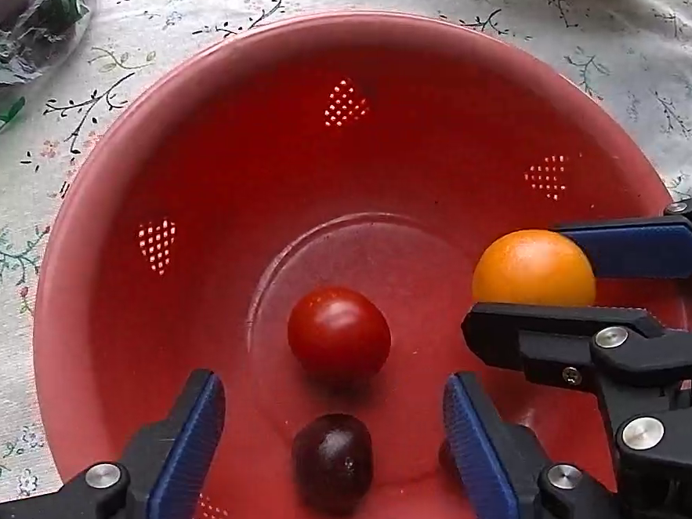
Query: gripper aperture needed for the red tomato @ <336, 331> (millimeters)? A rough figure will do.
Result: 31 millimeters
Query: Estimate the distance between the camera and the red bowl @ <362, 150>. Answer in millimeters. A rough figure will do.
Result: 171 millimeters
